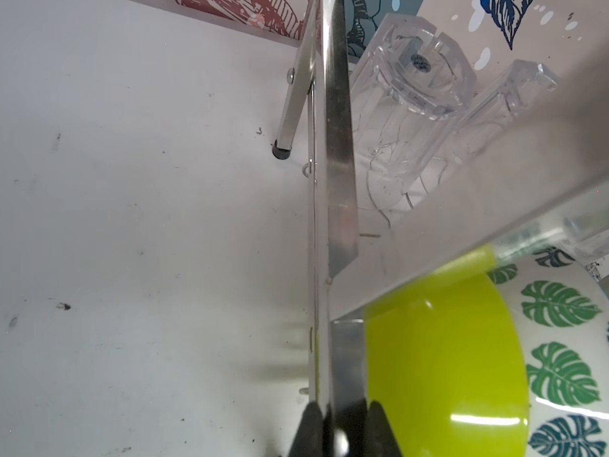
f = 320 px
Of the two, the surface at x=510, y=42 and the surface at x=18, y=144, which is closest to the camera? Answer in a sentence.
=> Of the surface at x=510, y=42 and the surface at x=18, y=144, the lower depth value goes to the surface at x=18, y=144.
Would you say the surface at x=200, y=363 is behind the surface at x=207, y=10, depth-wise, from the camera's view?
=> no
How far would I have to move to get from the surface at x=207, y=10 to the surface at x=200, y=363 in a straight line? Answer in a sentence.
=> The 3D distance between the surface at x=207, y=10 and the surface at x=200, y=363 comes to 0.334 meters.
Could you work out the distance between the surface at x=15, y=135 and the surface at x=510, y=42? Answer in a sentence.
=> The estimated distance from the surface at x=510, y=42 to the surface at x=15, y=135 is 0.503 meters.
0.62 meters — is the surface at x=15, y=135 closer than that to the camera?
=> yes
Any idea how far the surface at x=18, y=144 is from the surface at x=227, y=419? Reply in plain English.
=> Straight-line distance, the surface at x=18, y=144 to the surface at x=227, y=419: 0.224 meters.
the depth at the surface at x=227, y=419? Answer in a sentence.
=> The distance between the lens and the surface at x=227, y=419 is 0.215 meters.
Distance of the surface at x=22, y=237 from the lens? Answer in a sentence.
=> The surface at x=22, y=237 sits 0.228 meters from the camera.
